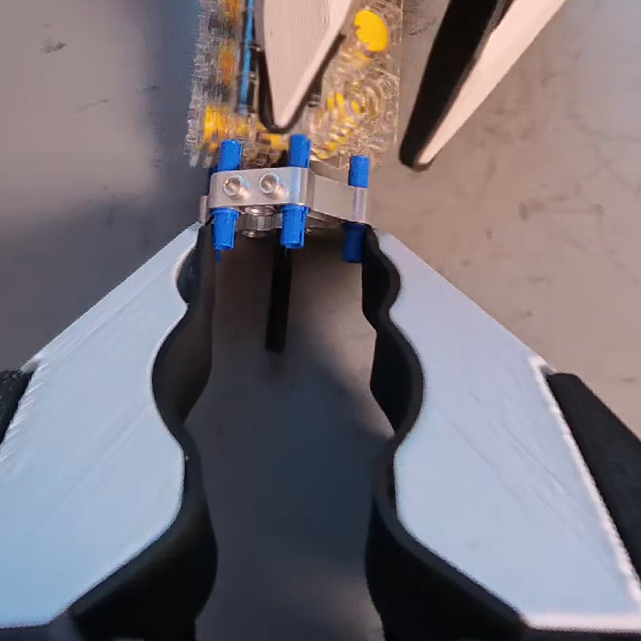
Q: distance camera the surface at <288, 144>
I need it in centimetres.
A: 13.8cm, roughly.
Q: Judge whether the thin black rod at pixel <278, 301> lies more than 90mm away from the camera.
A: yes
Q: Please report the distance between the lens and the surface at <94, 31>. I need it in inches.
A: Depth: 7.2in.
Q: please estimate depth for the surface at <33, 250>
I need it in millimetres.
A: It's 170mm away.
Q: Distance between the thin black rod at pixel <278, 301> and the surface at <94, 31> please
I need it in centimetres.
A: Just about 10.0cm.
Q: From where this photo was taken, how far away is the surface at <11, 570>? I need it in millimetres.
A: Roughly 67mm from the viewpoint.
